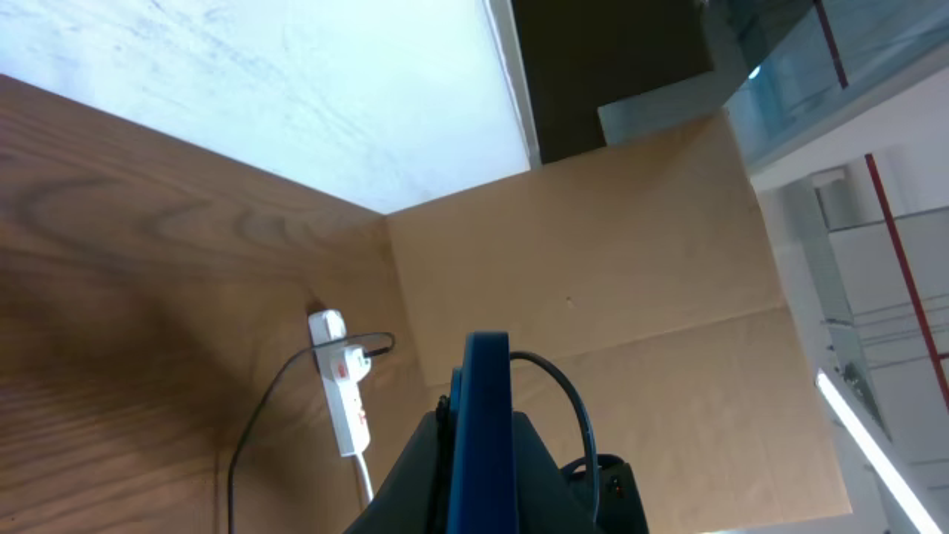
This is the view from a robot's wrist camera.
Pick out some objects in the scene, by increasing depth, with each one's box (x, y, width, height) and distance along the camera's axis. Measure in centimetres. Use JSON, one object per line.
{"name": "white power strip", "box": [308, 310, 64, 191], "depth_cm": 65.7}
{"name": "brown cardboard sheet", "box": [513, 309, 337, 225], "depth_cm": 94.8}
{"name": "brown cardboard sheet", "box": [388, 116, 395, 270], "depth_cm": 99.4}

